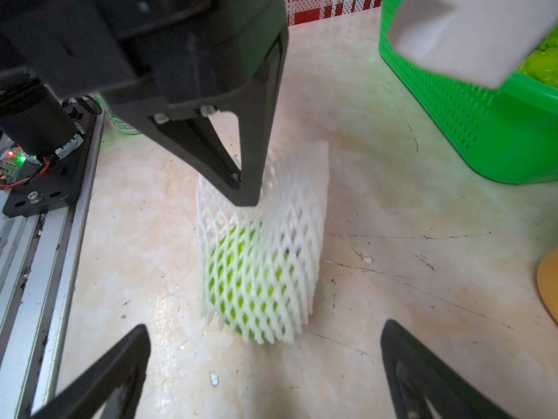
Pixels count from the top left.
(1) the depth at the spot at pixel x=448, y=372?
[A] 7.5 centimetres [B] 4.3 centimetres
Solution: A
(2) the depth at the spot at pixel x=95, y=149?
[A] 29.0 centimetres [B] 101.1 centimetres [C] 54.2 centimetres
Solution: A
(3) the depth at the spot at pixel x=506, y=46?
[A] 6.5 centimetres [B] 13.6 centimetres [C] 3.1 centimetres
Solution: A
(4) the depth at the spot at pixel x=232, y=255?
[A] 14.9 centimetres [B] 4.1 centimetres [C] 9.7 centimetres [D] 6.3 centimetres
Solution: A
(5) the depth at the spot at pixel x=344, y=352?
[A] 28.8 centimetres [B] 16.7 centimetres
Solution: B
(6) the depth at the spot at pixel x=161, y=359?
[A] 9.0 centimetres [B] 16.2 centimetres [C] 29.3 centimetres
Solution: B
